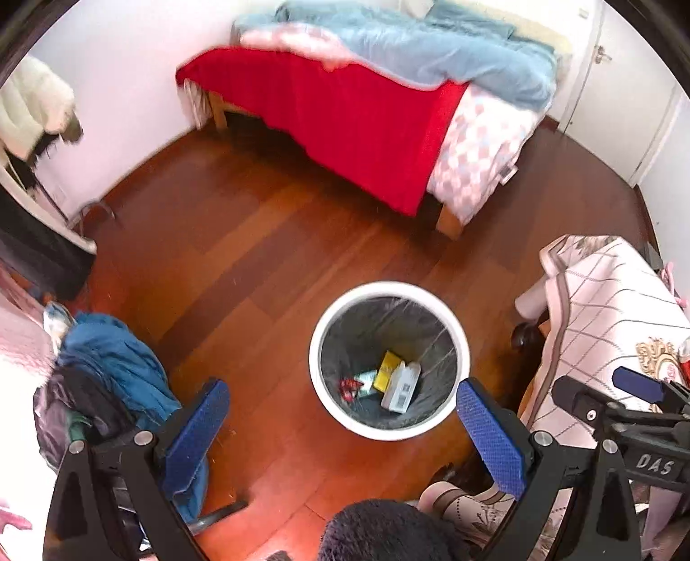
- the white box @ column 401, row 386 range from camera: 51.8 cm
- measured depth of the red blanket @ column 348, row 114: 68.1 cm
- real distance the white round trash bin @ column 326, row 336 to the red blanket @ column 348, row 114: 61.4 cm
